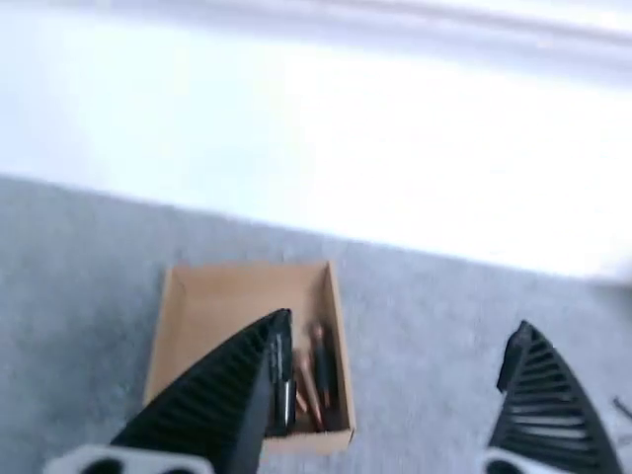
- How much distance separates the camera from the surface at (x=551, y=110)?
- roughly 13.8 inches
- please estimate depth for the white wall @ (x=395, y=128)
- roughly 15.3 inches
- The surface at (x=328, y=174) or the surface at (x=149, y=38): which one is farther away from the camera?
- the surface at (x=328, y=174)
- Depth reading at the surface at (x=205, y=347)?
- roughly 15.8 inches
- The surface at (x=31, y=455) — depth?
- roughly 13.4 inches
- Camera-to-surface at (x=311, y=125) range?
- roughly 15.8 inches
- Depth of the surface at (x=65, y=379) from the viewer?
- roughly 14.9 inches
